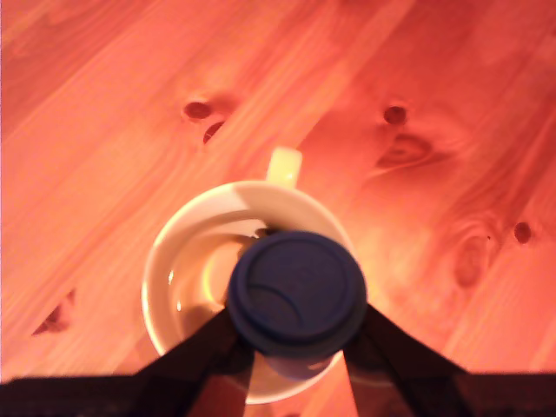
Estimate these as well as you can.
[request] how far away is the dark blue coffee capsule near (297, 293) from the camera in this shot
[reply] Roughly 99 millimetres.
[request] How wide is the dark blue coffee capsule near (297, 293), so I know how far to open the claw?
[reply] roughly 35 millimetres
